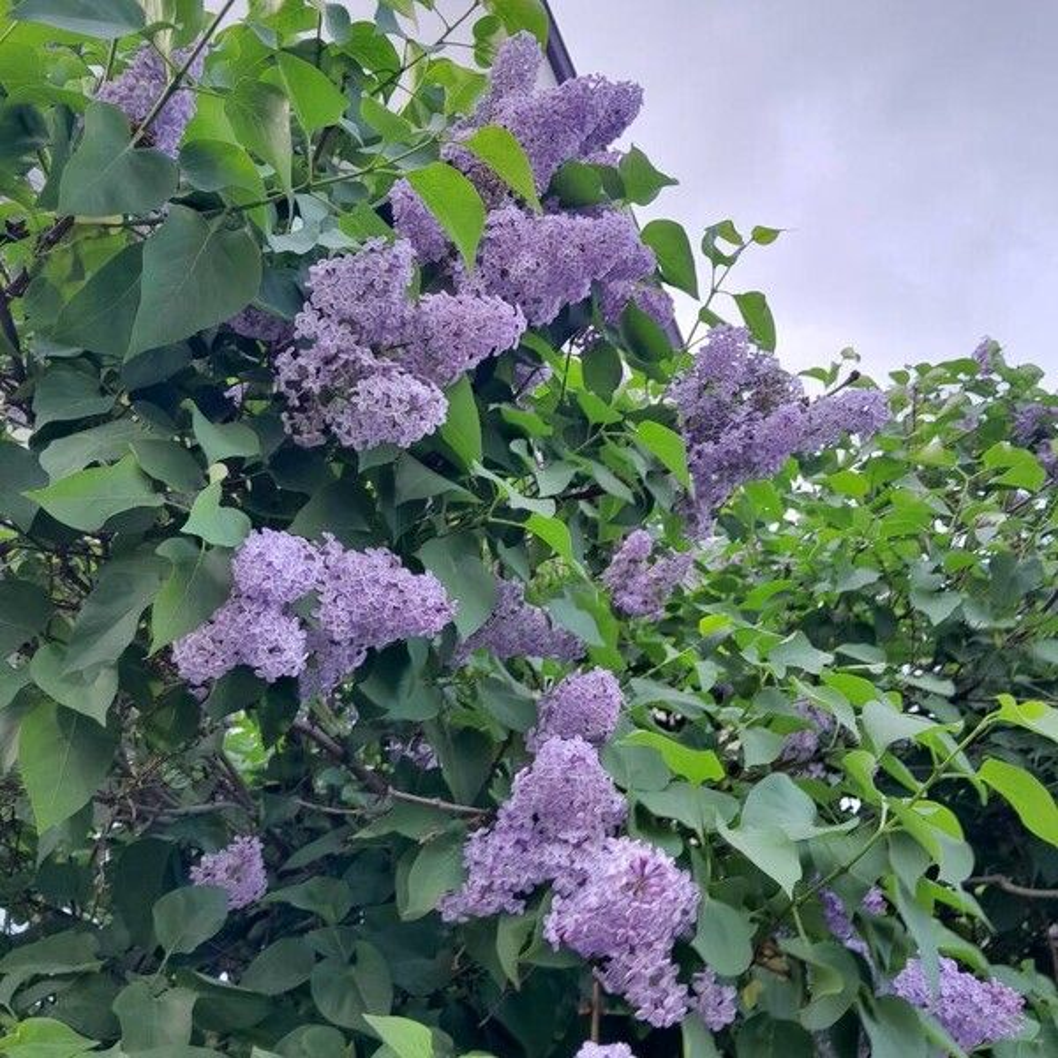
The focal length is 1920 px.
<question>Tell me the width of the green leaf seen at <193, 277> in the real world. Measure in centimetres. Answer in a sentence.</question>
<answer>Measured across, the green leaf seen at <193, 277> comes to 7.0 centimetres.</answer>
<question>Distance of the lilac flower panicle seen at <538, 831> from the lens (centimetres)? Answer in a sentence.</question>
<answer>From the look of it, the lilac flower panicle seen at <538, 831> is 120.9 centimetres from the camera.</answer>
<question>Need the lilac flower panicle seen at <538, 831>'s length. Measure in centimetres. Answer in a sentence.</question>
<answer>From one end to the other, the lilac flower panicle seen at <538, 831> is roughly 13.5 centimetres.</answer>
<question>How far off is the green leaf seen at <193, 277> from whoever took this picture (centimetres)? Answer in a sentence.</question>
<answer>The green leaf seen at <193, 277> sits 118.2 centimetres from the camera.</answer>
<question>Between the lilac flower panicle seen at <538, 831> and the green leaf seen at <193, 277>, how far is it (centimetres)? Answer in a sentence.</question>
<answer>The green leaf seen at <193, 277> and the lilac flower panicle seen at <538, 831> are 40.7 centimetres apart.</answer>
